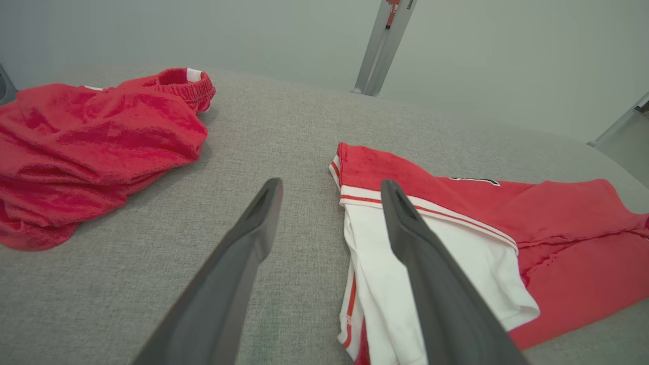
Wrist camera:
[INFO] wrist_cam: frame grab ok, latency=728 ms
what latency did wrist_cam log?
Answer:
728 ms
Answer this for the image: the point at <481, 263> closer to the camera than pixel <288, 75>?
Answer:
yes
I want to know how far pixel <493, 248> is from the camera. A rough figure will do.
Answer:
20cm
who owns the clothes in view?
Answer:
can't tell from the photo
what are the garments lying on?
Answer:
a grey surface
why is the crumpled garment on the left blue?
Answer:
It isn't blue, the crumpled garment on the left is red.
